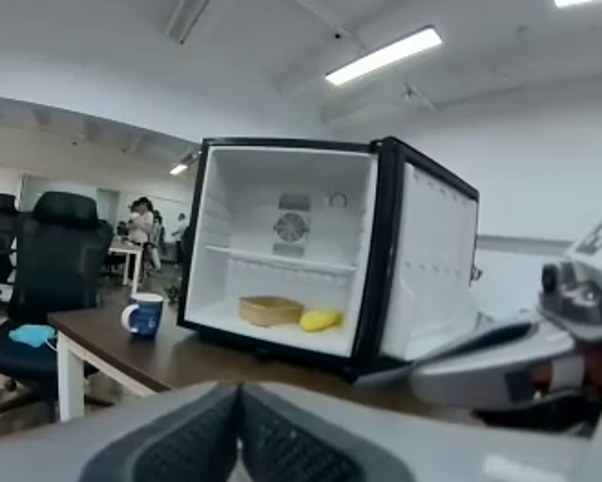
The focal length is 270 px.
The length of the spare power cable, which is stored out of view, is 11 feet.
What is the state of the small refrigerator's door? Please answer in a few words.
It is open.
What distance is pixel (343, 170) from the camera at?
Roughly 674 mm from the viewpoint.
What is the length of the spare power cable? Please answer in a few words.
11 feet
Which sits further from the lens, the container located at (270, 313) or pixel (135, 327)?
I'd go with the container located at (270, 313).
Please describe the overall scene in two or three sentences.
A small black and white refrigerator stands on a dark brown table in an indoor workspace, with a tan container and a yellow object inside it. A blue mug is on the table to its left, next to a black office chair, and several people are visible in the background. The dark tips of a gripper appear at the bottom of the view, and part of a grey mechanical device is visible on the right.
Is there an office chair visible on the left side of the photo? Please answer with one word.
Yes
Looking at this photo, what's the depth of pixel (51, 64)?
Maybe 1804 mm.
